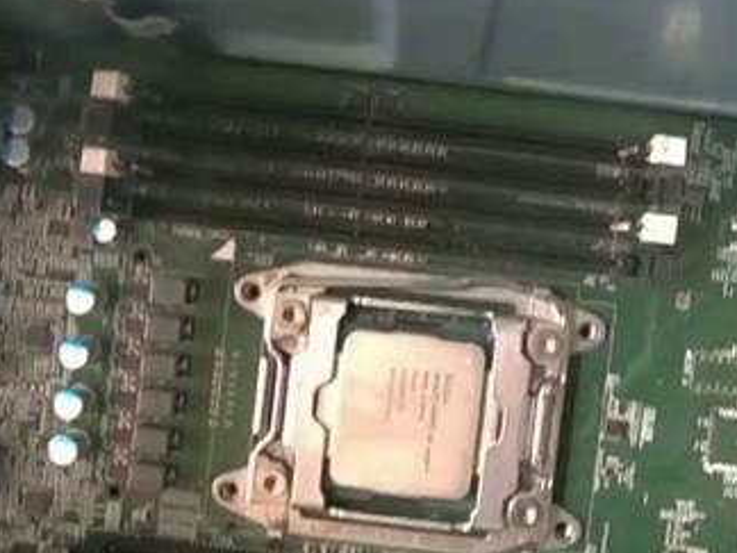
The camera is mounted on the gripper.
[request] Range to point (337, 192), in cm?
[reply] ~25.2 centimeters
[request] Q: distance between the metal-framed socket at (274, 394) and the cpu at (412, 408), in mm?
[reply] ~39 millimeters
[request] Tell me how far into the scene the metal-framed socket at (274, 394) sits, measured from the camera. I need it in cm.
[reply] ~25.2 centimeters
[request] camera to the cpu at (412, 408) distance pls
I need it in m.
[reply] ~0.245 meters
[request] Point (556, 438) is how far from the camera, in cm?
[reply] ~24.6 centimeters
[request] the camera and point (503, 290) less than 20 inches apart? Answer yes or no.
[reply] yes
